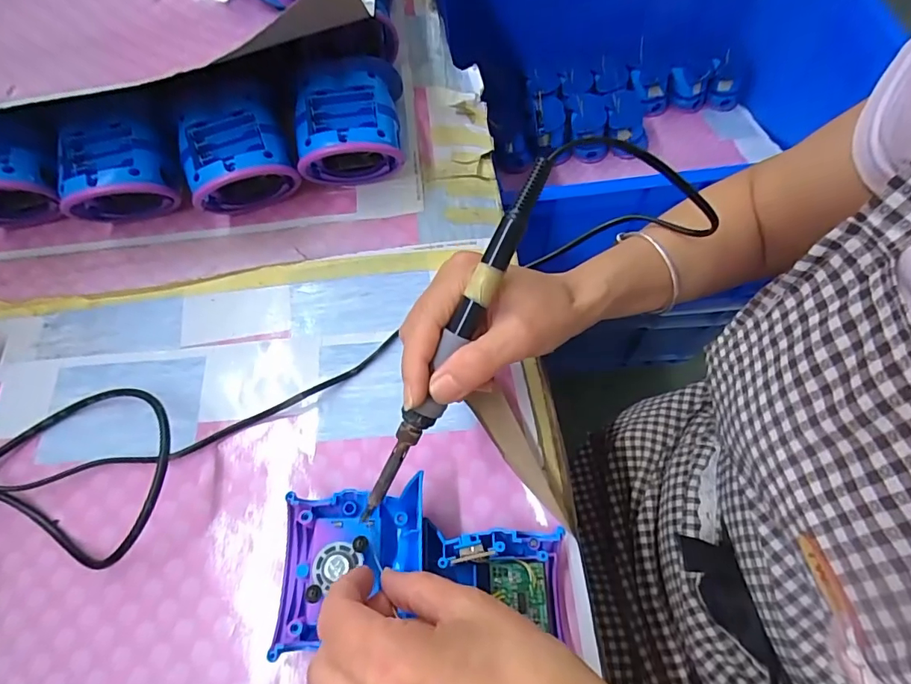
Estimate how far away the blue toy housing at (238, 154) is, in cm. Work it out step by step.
Opposite edges: (211, 82), (250, 210)
True size across the line of sight ≈ 10.7 cm
Size in the image = √((250 - 211)² + (210 - 82)²) = 134 px
Focal length ≈ 480 px
Depth = focal length · true size / size in the image = 480 · 10.7 / 134 = 38.3 cm
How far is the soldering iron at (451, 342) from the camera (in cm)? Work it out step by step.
Opposite edges: (545, 157), (369, 516)
True size across the line of sight ≈ 20.2 cm
Size in the image = √((545 - 369)² + (516 - 157)²) = 400 px
Depth = focal length · true size / size in the image = 480 · 20.2 / 400 = 24.2 cm
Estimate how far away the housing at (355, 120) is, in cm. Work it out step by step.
Opposite edges: (349, 57), (349, 184)
True size across the line of sight ≈ 10.3 cm
Size in the image = 184 - 57 = 127 px
Depth = focal length · true size / size in the image = 480 · 10.3 / 127 = 38.9 cm
